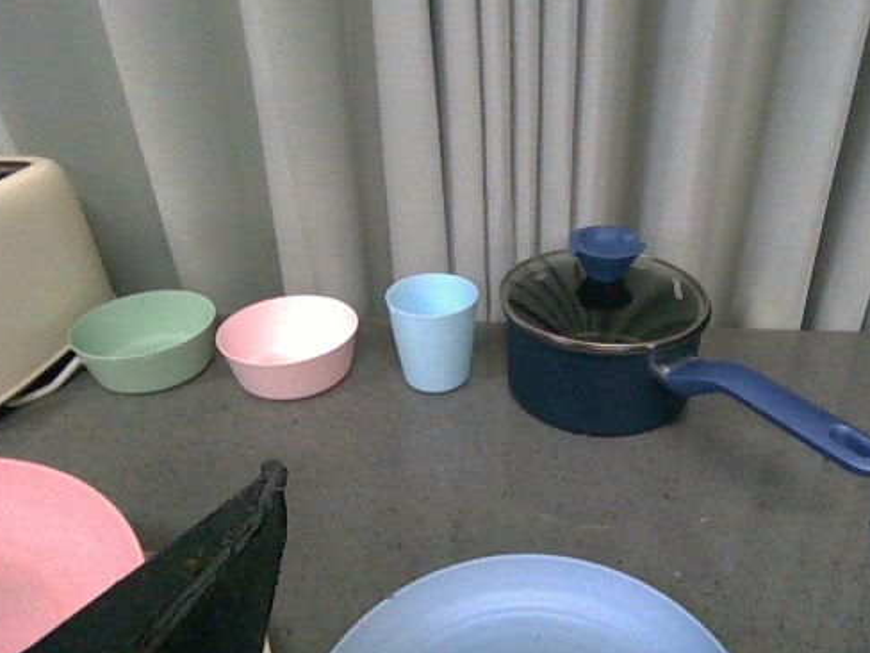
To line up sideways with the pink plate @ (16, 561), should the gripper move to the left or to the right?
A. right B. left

B. left

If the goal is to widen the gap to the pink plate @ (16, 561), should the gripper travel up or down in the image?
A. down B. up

B. up

